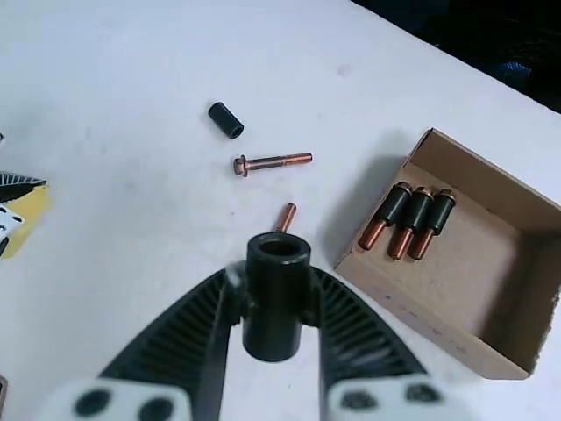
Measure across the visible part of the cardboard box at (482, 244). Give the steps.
Real size ≈ 14.6 cm
Edge pixels: (422, 334), (523, 183)
Size in the image = sqrt((523 - 422)^2 + (334 - 183)^2) = 182 px
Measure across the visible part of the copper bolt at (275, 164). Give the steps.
Real size ≈ 6.5 cm
Edge pixels: (233, 166), (304, 163)
Size in the image = sqrt((304 - 233)^2 + (166 - 163)^2) = 71 px
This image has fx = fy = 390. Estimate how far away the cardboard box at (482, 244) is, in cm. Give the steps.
Depth = focal length * real size / size in the image = 390 * 14.6 / 182 = 31.3 cm
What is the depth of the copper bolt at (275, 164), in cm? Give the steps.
Depth = focal length * real size / size in the image = 390 * 6.5 / 71 = 35.7 cm
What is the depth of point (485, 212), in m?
0.36
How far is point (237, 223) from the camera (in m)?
0.34
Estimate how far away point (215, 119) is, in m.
0.36
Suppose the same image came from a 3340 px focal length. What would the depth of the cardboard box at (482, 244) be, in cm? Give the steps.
Depth = focal length * real size / size in the image = 3340 * 14.6 / 182 = 267.9 cm
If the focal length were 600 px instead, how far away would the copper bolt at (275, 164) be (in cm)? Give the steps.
Depth = focal length * real size / size in the image = 600 * 6.5 / 71 = 54.9 cm
